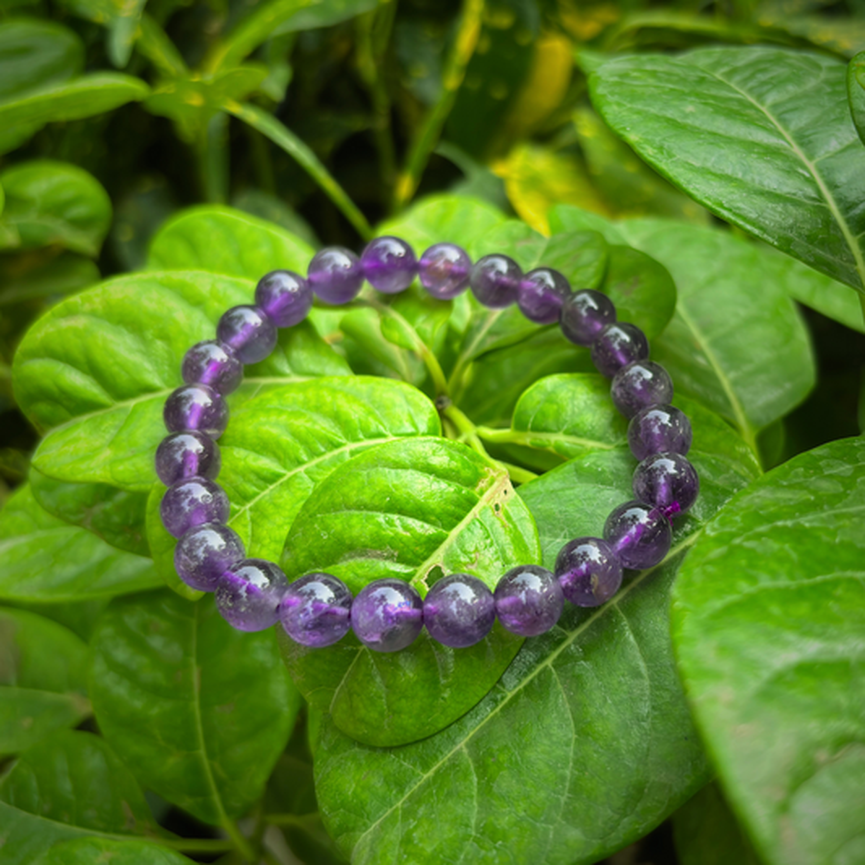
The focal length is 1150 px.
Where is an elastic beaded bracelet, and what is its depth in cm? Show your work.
Location: (453, 593)
Edge pixels: (161, 476), (687, 442)
Size in the image = sqrt((687 - 161)^2 + (476 - 442)^2) = 527 px
Actual size: about 6.4 cm
Distance = focal length * actual size / size in the image = 1150 * 6.4 / 527 = 14.0 cm
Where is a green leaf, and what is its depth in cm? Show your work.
Location: (417, 549)
Edge pixels: (375, 744), (434, 438)
Size in the image = sqrt((434 - 375)^2 + (744 - 438)^2) = 312 px
Actual size: about 3.5 cm
Distance = focal length * actual size / size in the image = 1150 * 3.5 / 312 = 12.9 cm
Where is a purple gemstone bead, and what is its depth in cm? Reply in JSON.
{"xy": [460, 611], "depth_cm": 12.8}
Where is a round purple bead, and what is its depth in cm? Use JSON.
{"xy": [387, 615], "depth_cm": 12.7}
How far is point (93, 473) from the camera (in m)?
0.143
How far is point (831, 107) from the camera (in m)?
0.149
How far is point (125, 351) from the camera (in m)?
0.152
